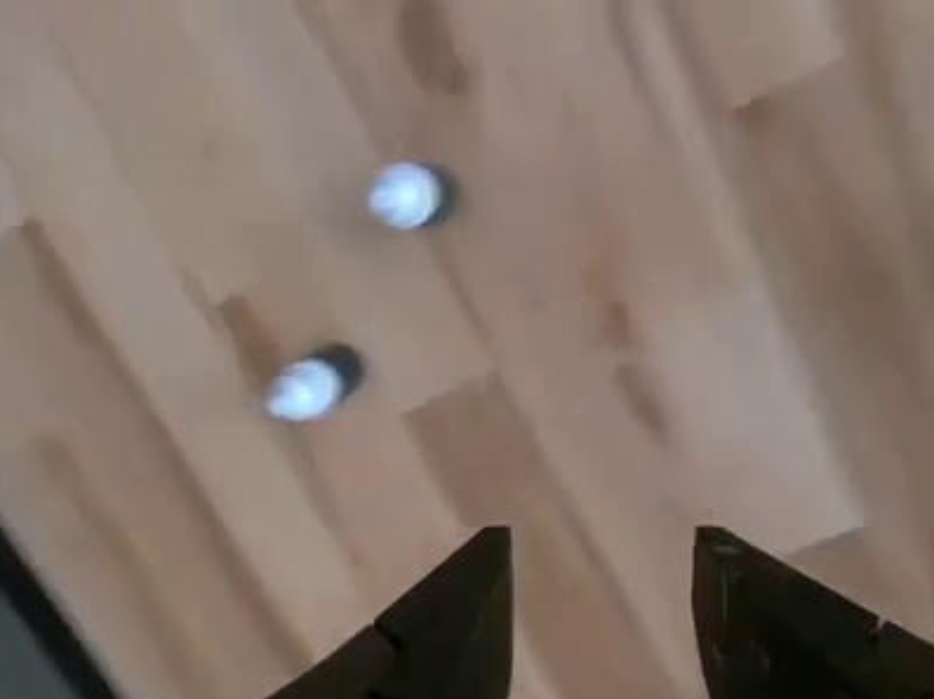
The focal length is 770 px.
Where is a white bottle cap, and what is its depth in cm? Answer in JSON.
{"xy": [408, 196], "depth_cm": 21.4}
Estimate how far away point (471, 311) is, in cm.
25.8
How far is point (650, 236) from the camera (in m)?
0.24
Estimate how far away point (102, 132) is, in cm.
25.8
